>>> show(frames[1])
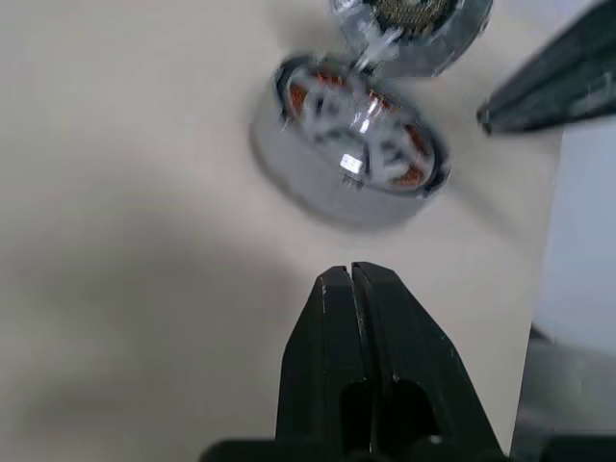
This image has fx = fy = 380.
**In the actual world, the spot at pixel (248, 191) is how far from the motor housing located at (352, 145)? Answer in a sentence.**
The distance from the spot at pixel (248, 191) to the motor housing located at (352, 145) is 4.8 centimetres.

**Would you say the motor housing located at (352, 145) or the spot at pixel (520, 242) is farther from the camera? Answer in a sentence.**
Out of the motor housing located at (352, 145) and the spot at pixel (520, 242), the one further from the camera is the spot at pixel (520, 242).

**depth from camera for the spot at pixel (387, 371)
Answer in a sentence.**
The spot at pixel (387, 371) appears at a camera distance of 6.1 centimetres.

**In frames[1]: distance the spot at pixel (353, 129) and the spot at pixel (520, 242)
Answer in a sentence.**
Taking depth into account, the spot at pixel (353, 129) and the spot at pixel (520, 242) are 12.1 centimetres apart.

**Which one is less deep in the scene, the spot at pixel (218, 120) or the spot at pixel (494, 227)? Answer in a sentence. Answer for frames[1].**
Between the spot at pixel (218, 120) and the spot at pixel (494, 227), the one more in the foreground is the spot at pixel (218, 120).

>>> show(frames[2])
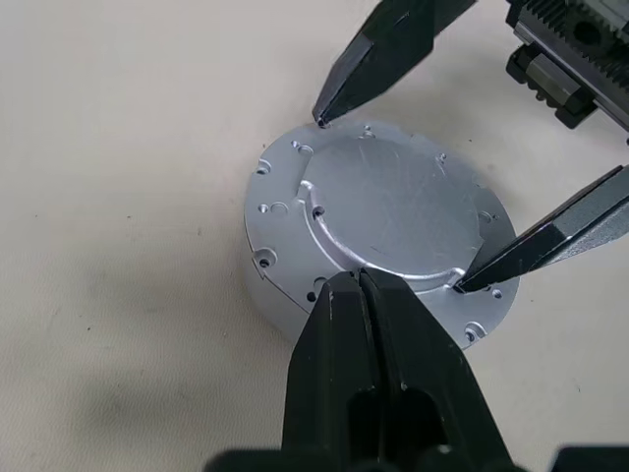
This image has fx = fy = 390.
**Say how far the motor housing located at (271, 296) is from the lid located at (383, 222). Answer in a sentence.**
As the crow flies, the motor housing located at (271, 296) to the lid located at (383, 222) is 4.3 centimetres.

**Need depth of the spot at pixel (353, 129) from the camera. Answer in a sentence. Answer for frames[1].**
The distance between the lens and the spot at pixel (353, 129) is 16.7 centimetres.

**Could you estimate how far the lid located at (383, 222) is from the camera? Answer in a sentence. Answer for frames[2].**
The lid located at (383, 222) lies at roughly 12.4 centimetres from the camera.

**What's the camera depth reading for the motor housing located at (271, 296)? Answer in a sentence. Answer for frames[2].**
The camera is separated from the motor housing located at (271, 296) by 11.6 centimetres.

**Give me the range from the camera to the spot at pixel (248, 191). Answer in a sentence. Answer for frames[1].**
By my estimate, the spot at pixel (248, 191) is 15.6 centimetres from the camera.

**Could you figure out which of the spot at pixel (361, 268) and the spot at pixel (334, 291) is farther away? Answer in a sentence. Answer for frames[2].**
When the spot at pixel (361, 268) and the spot at pixel (334, 291) are compared by camera distance, the farther is the spot at pixel (361, 268).

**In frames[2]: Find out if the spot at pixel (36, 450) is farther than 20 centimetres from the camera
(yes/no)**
No.

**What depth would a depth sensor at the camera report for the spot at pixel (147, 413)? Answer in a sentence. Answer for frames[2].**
By my estimate, the spot at pixel (147, 413) is 11.3 centimetres from the camera.

